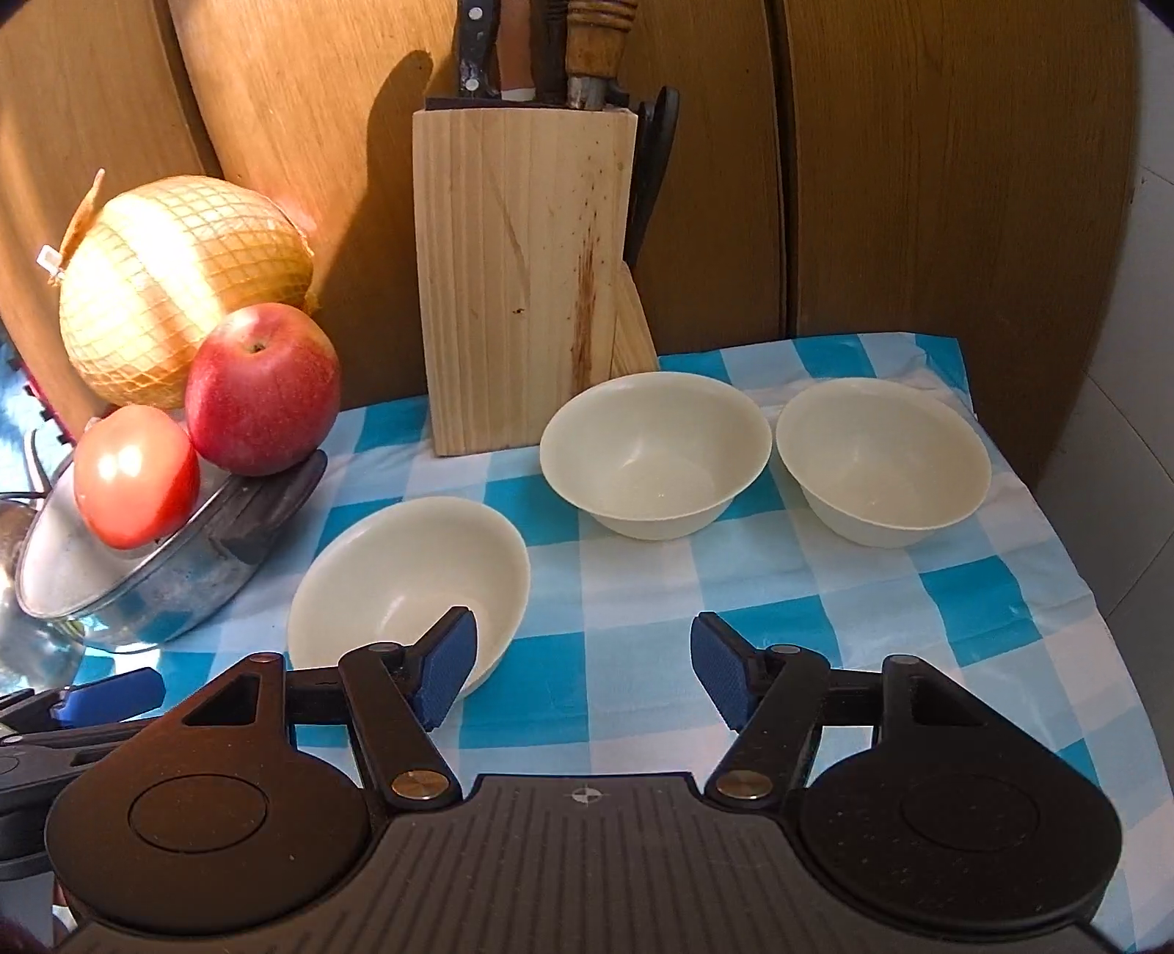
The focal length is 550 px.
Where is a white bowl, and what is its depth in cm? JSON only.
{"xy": [654, 452], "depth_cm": 30.5}
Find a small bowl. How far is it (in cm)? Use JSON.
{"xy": [422, 558], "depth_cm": 25.8}
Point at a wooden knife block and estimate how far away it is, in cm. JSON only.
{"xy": [532, 312], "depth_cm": 28.5}
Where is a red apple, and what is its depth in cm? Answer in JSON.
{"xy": [263, 398], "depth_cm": 21.0}
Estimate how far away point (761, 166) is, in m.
0.293
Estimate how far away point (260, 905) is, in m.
0.033
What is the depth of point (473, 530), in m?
0.247
